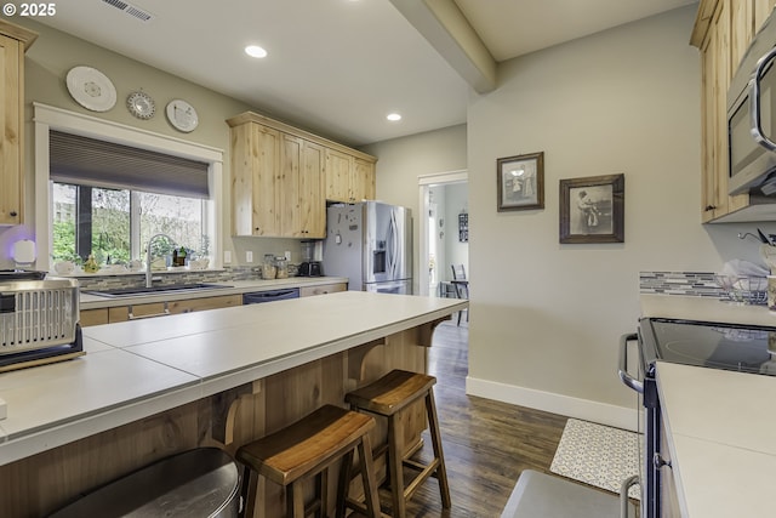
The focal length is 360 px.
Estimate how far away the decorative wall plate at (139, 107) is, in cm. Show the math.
Edges: (126, 105), (155, 105)
Physical size ≈ 24.0 cm
Size in the image = 155 − 126 = 29 px
Distance from the camera = focal length × physical size ÷ size in the image = 360 × 24.0 ÷ 29 = 297.9 cm
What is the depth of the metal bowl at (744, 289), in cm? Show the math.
Edges: (715, 281), (768, 283)
Physical size ≈ 27.6 cm
Size in the image = √((768 − 715)² + (283 − 281)²) = 53 px
Distance from the camera = focal length × physical size ÷ size in the image = 360 × 27.6 ÷ 53 = 187.5 cm
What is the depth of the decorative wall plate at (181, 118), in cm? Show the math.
Edges: (181, 99), (181, 132)
Physical size ≈ 29.4 cm
Size in the image = 132 − 99 = 33 px
Distance from the camera = focal length × physical size ÷ size in the image = 360 × 29.4 ÷ 33 = 320.7 cm
